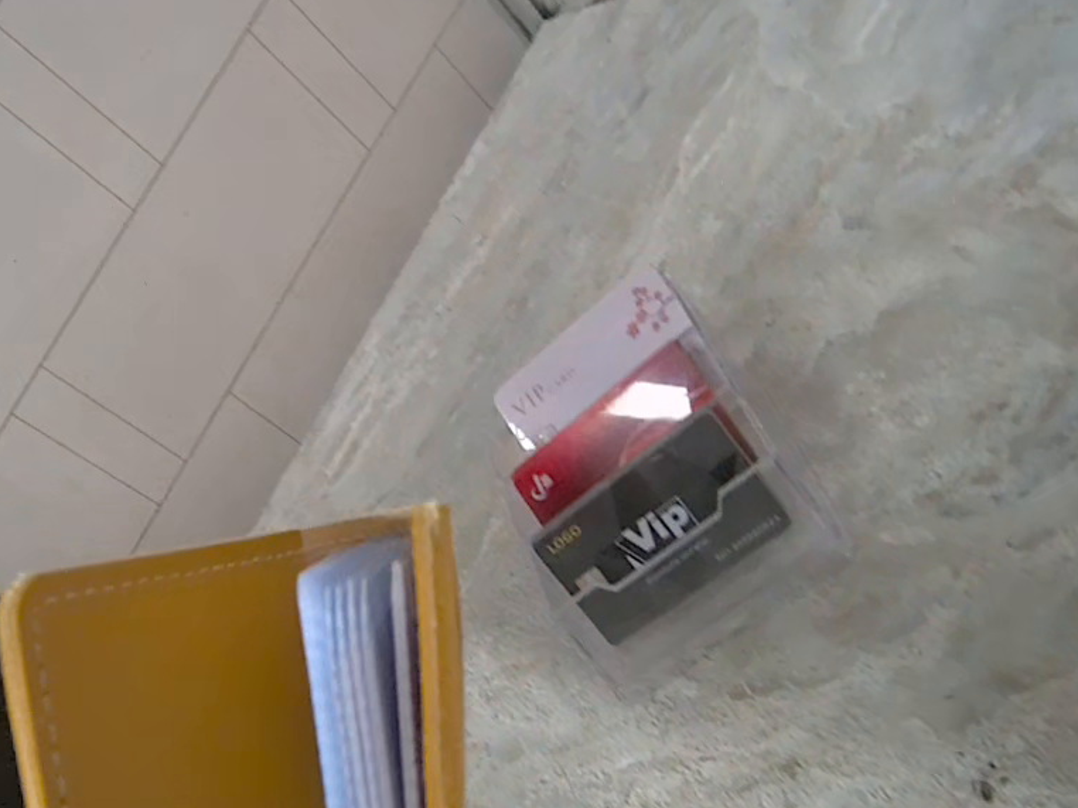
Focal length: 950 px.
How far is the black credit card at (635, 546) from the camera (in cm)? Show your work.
Physical span: about 8.7 cm
Edges: (570, 594), (754, 462)
Span in pixels = sqrt((754 - 570)^2 + (594 - 462)^2) = 226 px
Distance from the camera = focal length * physical span / span in pixels = 950 * 8.7 / 226 = 36.6 cm
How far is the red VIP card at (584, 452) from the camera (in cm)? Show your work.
Physical span: about 8.7 cm
Edges: (522, 498), (699, 367)
Span in pixels = sqrt((699 - 522)^2 + (498 - 367)^2) = 220 px
Distance from the camera = focal length * physical span / span in pixels = 950 * 8.7 / 220 = 37.6 cm
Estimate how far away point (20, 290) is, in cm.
65.7
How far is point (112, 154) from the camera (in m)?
0.669
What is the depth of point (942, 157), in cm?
39.9
